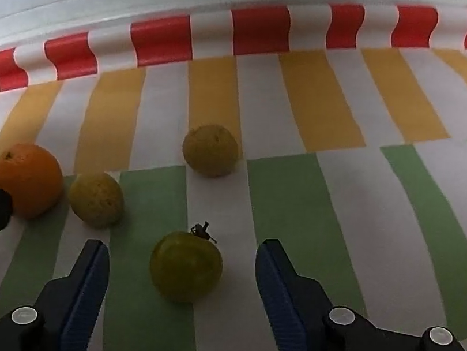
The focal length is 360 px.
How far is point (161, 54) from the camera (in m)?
0.267
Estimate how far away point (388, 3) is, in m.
0.226
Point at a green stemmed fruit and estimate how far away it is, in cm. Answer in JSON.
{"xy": [186, 265], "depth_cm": 12.7}
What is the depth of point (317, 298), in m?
0.083
